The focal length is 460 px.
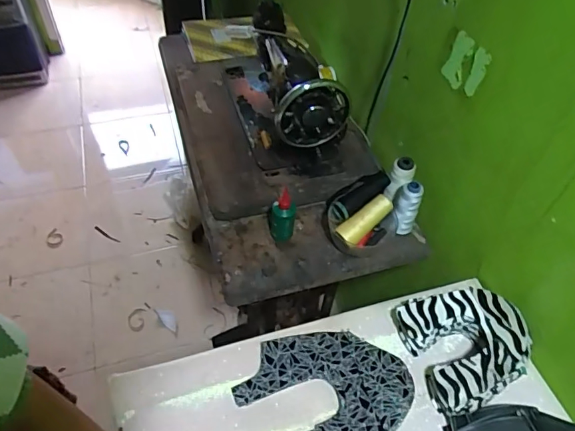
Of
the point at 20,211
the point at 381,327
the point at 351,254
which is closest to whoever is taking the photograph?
the point at 381,327

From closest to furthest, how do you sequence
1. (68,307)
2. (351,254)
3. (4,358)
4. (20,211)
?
(4,358)
(351,254)
(68,307)
(20,211)

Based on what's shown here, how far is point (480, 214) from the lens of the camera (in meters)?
0.774

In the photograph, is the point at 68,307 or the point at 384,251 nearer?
the point at 384,251

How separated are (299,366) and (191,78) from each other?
747 mm

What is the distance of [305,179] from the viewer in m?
0.916

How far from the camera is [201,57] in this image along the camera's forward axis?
1.182 meters

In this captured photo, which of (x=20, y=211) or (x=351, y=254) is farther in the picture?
(x=20, y=211)

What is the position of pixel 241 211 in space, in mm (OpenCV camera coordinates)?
(-86, -7, 855)

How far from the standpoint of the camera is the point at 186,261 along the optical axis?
1660 millimetres

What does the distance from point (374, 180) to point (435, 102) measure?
7.28 inches

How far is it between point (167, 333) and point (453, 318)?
1.037m

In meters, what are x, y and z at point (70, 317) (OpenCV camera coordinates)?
(-0.706, 0.332, 1.492)

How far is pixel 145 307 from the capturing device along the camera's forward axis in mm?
1530

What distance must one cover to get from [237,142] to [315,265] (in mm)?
324

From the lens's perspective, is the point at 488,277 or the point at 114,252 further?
the point at 114,252

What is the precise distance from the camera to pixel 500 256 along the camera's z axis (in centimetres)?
75.6

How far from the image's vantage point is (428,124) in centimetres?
89.8

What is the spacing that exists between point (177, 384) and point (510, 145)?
23.24 inches

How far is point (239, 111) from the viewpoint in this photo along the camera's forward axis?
1.059 metres

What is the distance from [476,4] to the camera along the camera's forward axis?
68.8cm

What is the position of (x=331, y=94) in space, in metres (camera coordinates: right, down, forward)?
(0.074, -0.206, 0.788)

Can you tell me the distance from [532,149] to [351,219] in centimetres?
29.9
